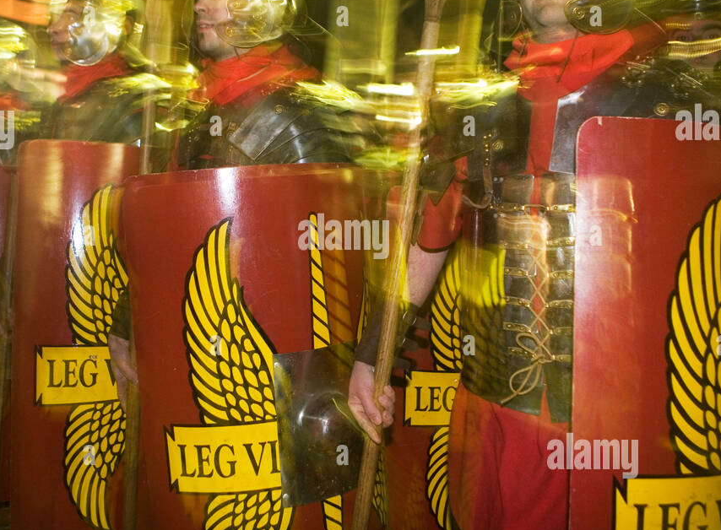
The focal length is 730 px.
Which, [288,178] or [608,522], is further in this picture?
[288,178]

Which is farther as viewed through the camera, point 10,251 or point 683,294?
point 10,251

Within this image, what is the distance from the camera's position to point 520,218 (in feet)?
4.22

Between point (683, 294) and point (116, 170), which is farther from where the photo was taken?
point (116, 170)

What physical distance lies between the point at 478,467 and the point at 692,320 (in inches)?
18.6

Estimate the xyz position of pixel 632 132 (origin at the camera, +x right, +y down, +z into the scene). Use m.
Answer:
(0.43, -0.21, 1.16)

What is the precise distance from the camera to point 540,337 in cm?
127

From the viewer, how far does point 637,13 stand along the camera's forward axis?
1316mm

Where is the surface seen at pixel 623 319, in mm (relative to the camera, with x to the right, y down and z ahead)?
(421, 88, 1175)

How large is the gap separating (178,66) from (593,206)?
135 centimetres

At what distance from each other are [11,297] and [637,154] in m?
1.90

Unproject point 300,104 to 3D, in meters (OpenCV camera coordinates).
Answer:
(-0.13, -0.35, 1.60)

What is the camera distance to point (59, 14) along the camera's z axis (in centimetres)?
223

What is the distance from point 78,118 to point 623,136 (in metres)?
1.59

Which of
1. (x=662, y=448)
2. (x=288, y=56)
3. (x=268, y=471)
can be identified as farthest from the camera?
(x=288, y=56)

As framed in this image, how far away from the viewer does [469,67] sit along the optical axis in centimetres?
186

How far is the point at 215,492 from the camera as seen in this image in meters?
1.39

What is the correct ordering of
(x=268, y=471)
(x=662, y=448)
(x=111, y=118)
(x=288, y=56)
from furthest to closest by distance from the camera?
(x=111, y=118)
(x=288, y=56)
(x=268, y=471)
(x=662, y=448)

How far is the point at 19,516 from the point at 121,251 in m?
0.92

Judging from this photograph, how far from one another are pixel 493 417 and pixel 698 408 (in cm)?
35

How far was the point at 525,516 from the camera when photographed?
129 cm

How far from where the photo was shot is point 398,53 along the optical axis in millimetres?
2499

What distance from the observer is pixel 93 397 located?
198 cm
